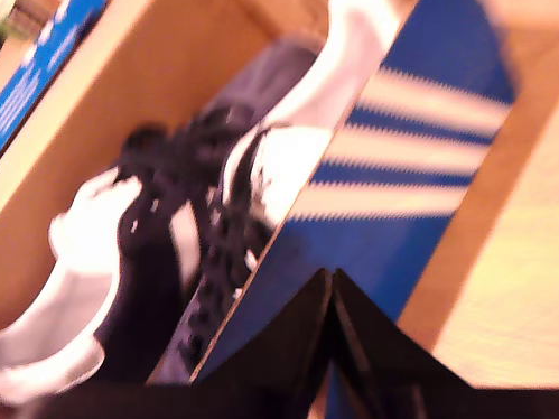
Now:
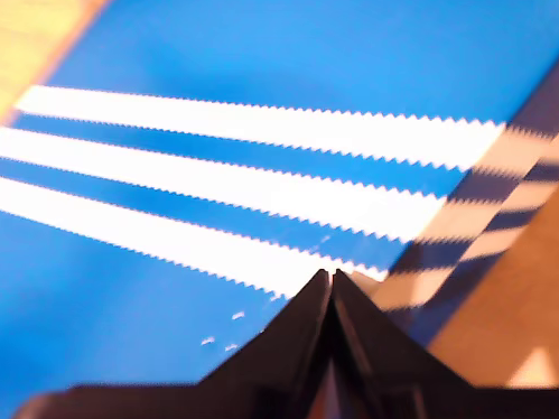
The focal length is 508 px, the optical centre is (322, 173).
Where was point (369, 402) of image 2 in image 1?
on the gripper
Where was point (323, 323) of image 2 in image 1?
on the gripper
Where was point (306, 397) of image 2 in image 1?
on the gripper
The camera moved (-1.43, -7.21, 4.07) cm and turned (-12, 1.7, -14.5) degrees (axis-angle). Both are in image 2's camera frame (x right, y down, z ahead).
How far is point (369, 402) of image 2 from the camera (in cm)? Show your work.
Match in image 1: it moves with the camera, so can't triangulate
Estimated depth ~ 7.9 cm
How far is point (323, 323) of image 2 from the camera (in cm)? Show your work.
Match in image 1: it moves with the camera, so can't triangulate
Estimated depth ~ 10.4 cm
